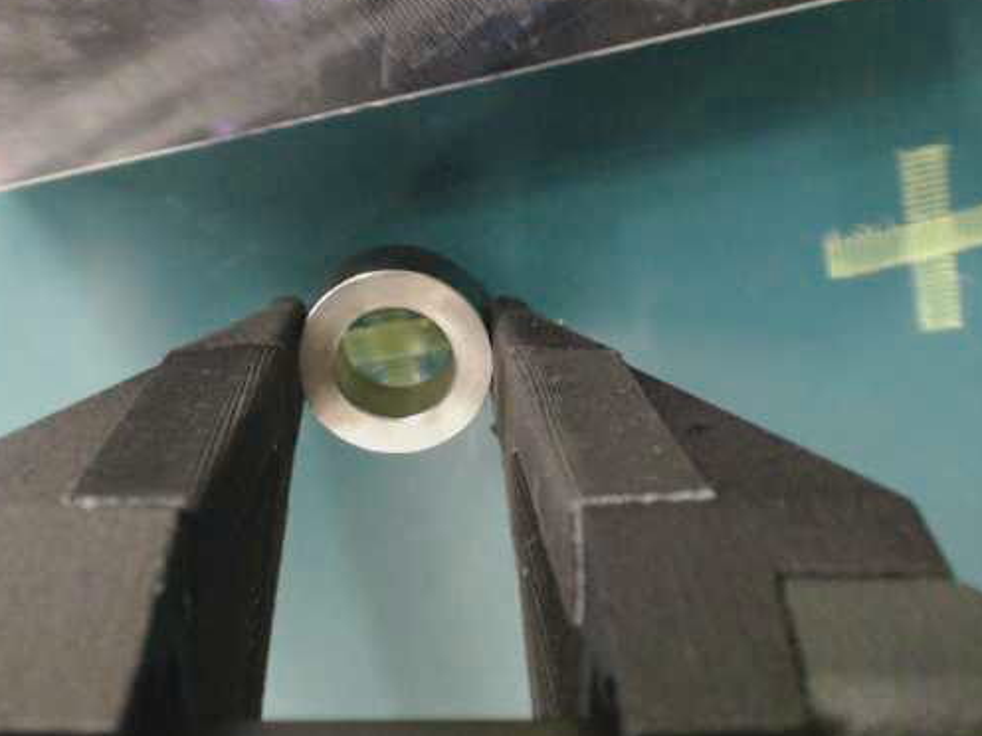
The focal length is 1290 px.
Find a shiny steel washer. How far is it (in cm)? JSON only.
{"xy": [387, 287], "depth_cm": 15.4}
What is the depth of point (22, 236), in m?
0.170
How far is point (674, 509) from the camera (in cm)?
9.2
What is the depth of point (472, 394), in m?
0.158
